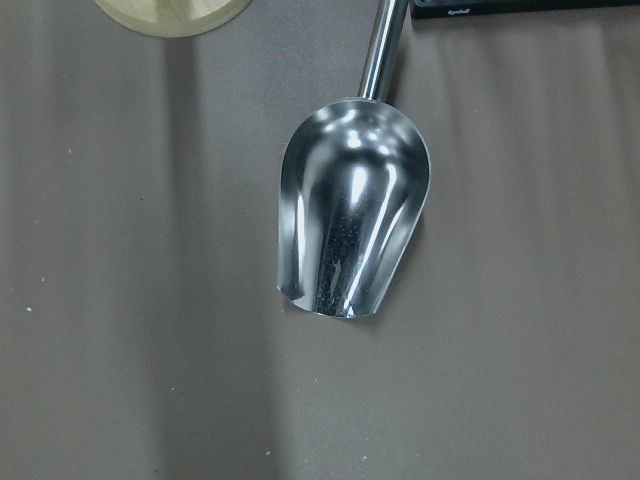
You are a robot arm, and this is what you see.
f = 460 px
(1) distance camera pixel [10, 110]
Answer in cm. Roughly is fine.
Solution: around 34 centimeters
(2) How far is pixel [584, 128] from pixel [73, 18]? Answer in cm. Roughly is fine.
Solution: around 39 centimeters
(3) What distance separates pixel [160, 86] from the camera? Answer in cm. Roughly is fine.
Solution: around 34 centimeters
